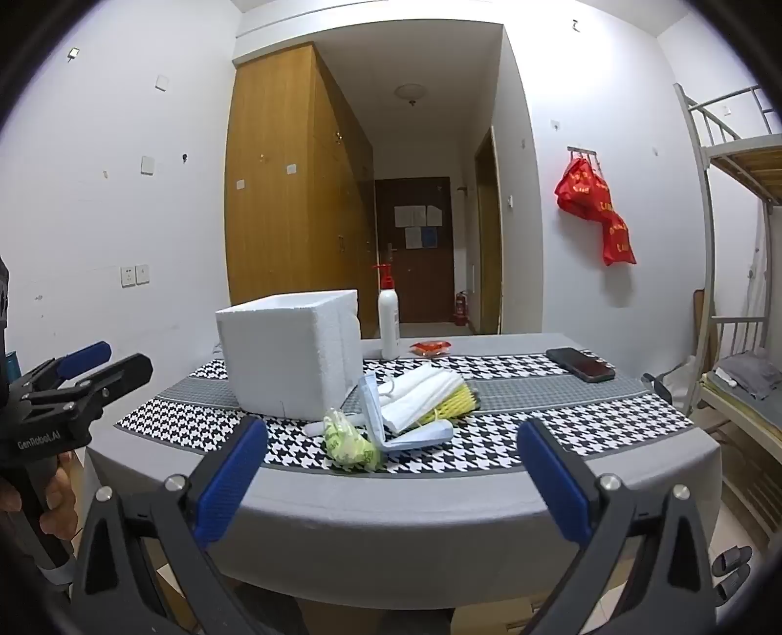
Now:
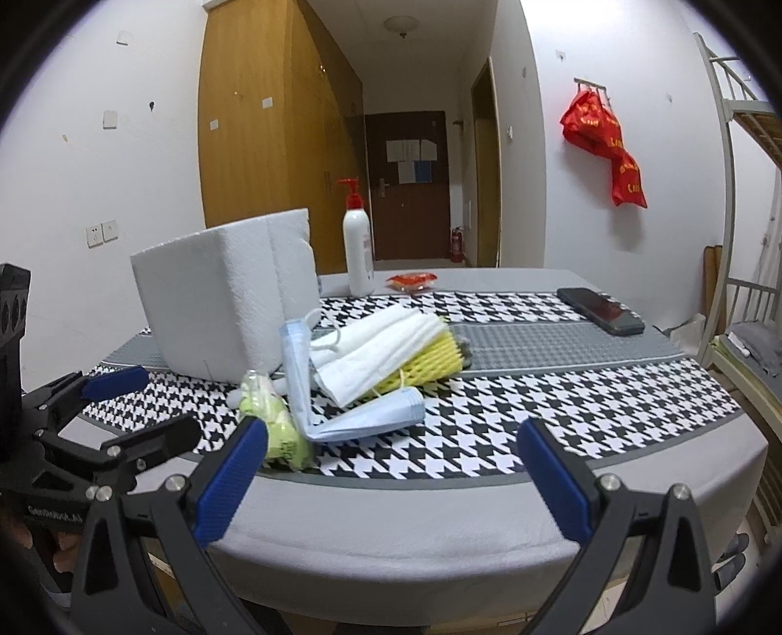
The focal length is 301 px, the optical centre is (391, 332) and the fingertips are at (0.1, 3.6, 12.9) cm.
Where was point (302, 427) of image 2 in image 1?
[379, 442]
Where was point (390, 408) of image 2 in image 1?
[431, 430]
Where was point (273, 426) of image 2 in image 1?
[356, 441]
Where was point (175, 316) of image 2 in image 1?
[258, 367]
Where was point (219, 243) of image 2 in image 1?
[311, 317]
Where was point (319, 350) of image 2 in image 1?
[380, 396]
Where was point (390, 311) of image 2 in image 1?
[421, 370]
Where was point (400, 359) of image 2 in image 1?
[434, 401]
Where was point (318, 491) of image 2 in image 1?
[387, 482]
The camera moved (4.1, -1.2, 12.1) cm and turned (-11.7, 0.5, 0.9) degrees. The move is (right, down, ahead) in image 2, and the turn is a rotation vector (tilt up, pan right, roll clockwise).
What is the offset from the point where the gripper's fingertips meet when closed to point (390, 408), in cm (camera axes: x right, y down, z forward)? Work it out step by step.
Same point in image 1: (431, 430)
Lens distortion: too large to triangulate
Estimated depth ~ 19.6 cm
Right of the camera = (x - centre x) * depth / focal length = (390 - 391) * 19.6 / 301 = -0.1 cm
Down from the camera = (y - centre y) * depth / focal length = (408 - 332) * 19.6 / 301 = 4.9 cm
Offset = (right, down, depth) - fingertips = (-0.1, 4.9, 19.6) - (0.1, 3.6, 12.9) = (-0.2, 1.3, 6.7) cm
Would closing now pinch that exact spot? no
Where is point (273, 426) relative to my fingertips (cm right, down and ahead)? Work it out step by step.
Same point in image 1: (356, 441)
Lens distortion: too large to triangulate
Estimated depth ~ 17.7 cm
Right of the camera ~ -7.7 cm
Down from the camera ~ 6.0 cm
Offset = (right, down, depth) - fingertips = (-7.7, 6.0, 17.7) - (0.1, 3.6, 12.9) = (-7.8, 2.4, 4.8) cm
Would closing now pinch that exact spot? no
